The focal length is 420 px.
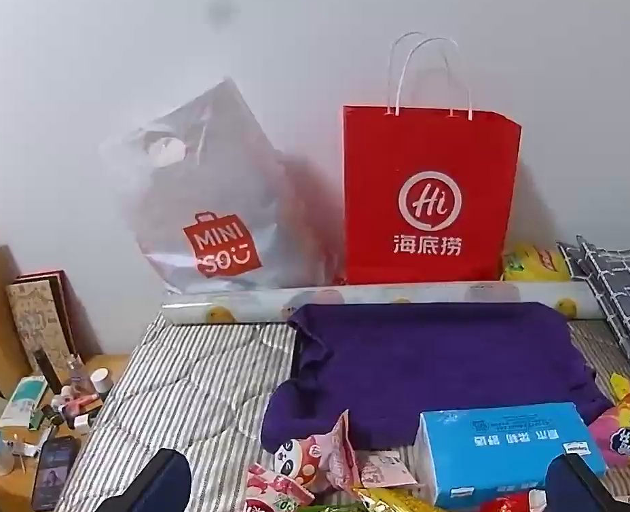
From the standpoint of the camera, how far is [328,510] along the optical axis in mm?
272

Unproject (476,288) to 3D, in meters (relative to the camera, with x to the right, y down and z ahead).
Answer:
(0.218, 0.041, 0.538)

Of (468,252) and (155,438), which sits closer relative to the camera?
(155,438)

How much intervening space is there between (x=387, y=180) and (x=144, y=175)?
311mm

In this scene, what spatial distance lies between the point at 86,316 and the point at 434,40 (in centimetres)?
83.1

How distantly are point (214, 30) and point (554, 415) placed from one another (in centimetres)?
67.2

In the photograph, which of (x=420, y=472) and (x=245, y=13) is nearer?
(x=420, y=472)

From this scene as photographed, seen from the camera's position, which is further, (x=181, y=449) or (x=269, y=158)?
(x=269, y=158)

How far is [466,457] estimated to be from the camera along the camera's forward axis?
0.918 ft

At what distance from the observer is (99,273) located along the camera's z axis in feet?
2.481

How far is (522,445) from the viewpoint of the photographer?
0.922 feet

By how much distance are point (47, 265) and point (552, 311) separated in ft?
3.038

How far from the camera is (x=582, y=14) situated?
1.655 feet

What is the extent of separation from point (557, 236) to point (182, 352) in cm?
65.0

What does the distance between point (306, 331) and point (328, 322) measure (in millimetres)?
47

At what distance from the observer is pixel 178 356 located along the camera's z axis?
51.8 cm

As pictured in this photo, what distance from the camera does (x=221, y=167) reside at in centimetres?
48.4

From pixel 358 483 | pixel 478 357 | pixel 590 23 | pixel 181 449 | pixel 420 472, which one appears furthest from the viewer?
pixel 590 23

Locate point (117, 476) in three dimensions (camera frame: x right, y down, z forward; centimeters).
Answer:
(-20.6, 20.6, 34.4)

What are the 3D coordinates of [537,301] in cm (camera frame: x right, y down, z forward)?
(30.7, 5.5, 52.1)

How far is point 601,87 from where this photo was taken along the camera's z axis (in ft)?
1.812

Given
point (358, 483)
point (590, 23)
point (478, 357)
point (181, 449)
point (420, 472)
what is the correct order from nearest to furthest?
point (358, 483) < point (420, 472) < point (181, 449) < point (478, 357) < point (590, 23)

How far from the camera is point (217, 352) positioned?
1.718 ft
